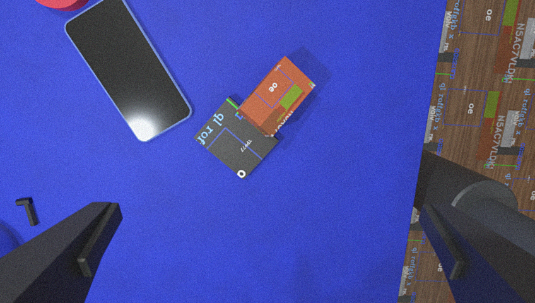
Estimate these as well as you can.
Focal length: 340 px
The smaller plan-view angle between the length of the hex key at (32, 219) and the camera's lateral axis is 82°.
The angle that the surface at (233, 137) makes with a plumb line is 90°.
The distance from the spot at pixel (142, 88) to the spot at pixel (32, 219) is 20.5 centimeters.
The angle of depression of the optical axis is 77°.
